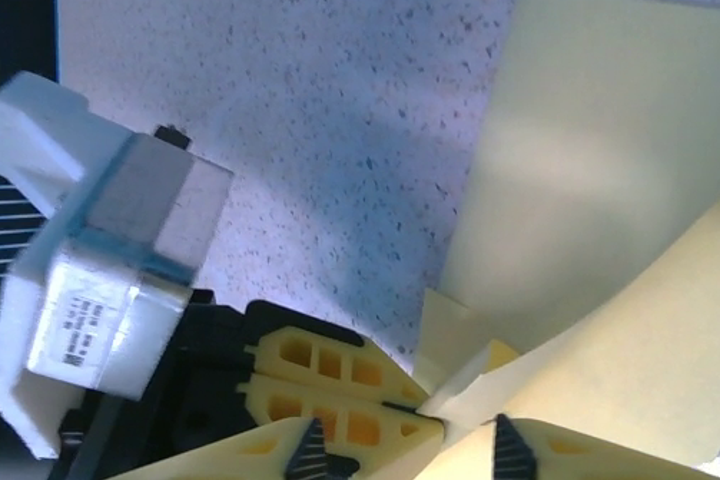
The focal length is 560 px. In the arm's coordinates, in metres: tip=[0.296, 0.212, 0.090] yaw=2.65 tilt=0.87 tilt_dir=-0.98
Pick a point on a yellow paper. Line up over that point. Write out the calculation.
Yellow paper: pixel (654, 374)
Spot straight below the gripper: (635, 343)
Gap right in the image ~ 0.005 m
Gap up in the image ~ -0.007 m
Image right, in the arm's axes = (cos(yaw), sin(yaw)) = (cos(2.65), sin(2.65)) = (-0.882, 0.472)
Image up, in the arm's axes = (-sin(yaw), cos(yaw)) = (-0.472, -0.882)
Move = gap right * image right + gap up * image up = 0.005 * (-0.882, 0.472) + (-0.007) * (-0.472, -0.882) = (-0.001, 0.009) m
Goal = tip + move = (0.296, 0.212) + (-0.001, 0.009) = (0.295, 0.221) m
Length of the move = sqrt((-0.001)**2 + 0.009**2) = 0.009 m
Lined up already (within 0.02 m)? 0.009 < 0.02, so yes
